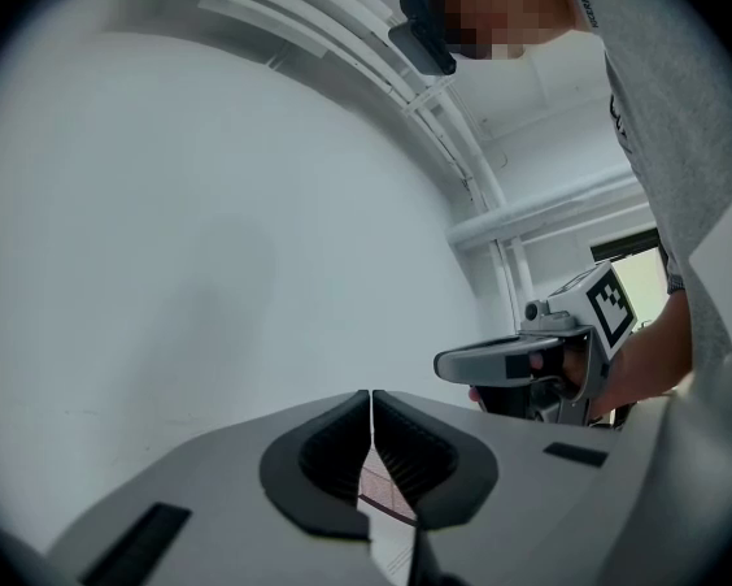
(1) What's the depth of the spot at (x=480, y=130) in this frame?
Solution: roughly 139.6 cm
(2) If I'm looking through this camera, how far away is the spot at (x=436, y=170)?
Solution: roughly 171.5 cm
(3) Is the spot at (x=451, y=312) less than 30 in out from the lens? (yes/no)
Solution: no
